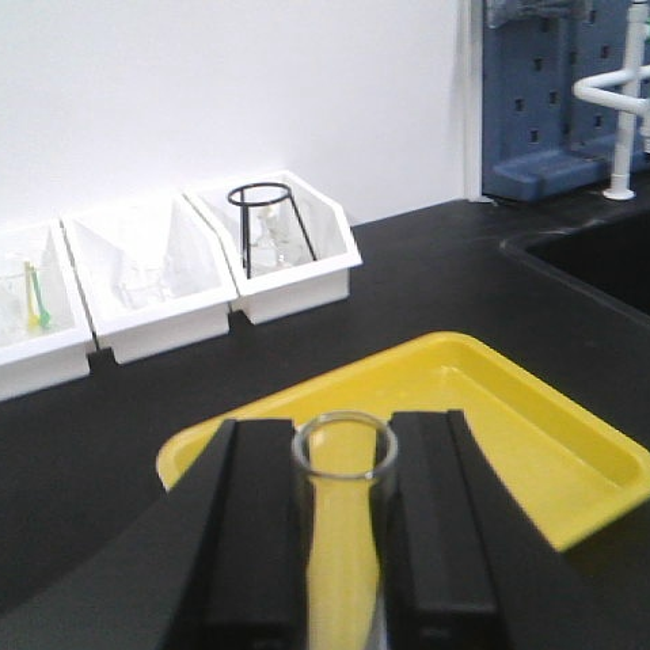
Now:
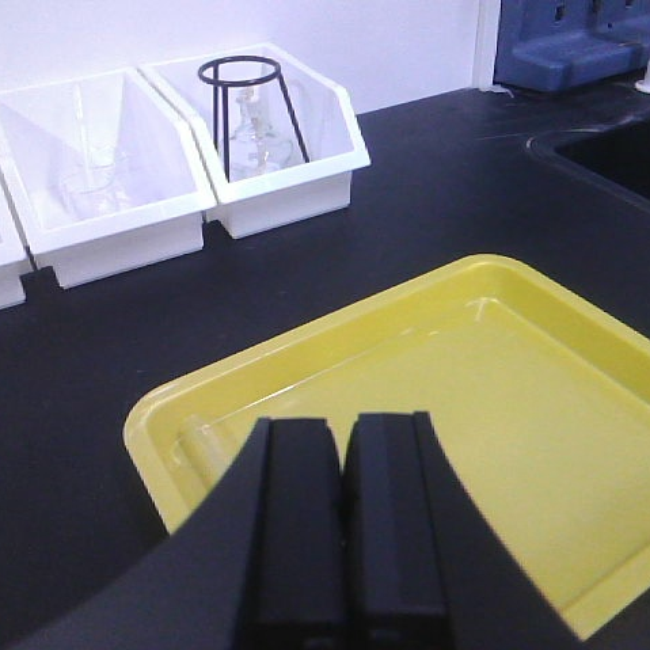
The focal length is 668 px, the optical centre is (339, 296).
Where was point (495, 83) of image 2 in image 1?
[483, 194]
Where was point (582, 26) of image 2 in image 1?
[557, 145]
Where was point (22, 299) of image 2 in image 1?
[87, 372]
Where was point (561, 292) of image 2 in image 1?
[501, 360]
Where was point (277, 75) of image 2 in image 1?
[288, 196]
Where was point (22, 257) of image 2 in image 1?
[89, 338]
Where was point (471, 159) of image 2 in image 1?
[453, 257]
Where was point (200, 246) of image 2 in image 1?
[226, 330]
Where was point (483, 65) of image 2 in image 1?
[472, 180]
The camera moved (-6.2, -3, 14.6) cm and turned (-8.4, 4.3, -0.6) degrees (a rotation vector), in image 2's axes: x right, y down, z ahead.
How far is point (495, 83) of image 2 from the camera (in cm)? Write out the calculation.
In image 1: (483, 194)
Lens distortion: small
Corrected for the turn = (483, 194) rotated by (8.4, -4.3, 0.6) degrees = (437, 94)
Shift in x = 437 - 495 = -58 px
Pixels from centre = 437 - 339 = 98 px
Depth = (focal length · move right - pixels from centre · move ahead) / shift = (668 · (-6.2) - 98 · 14.6) / (-58) = (-4141.6 - 1430.8) / (-58) = -5572.4 / (-58) = 96.1 cm
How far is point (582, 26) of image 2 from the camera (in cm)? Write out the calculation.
In image 1: (557, 145)
Lens distortion: small
Corrected for the turn = (557, 145) rotated by (8.4, -4.3, 0.6) degrees = (513, 44)
Shift in x = 513 - 582 = -69 px
Pixels from centre = 513 - 339 = 174 px
Depth = (focal length · move right - pixels from centre · move ahead) / shift = (668 · (-6.2) - 174 · 14.6) / (-69) = (-4141.6 - 2540.4) / (-69) = -6682 / (-69) = 96.8 cm
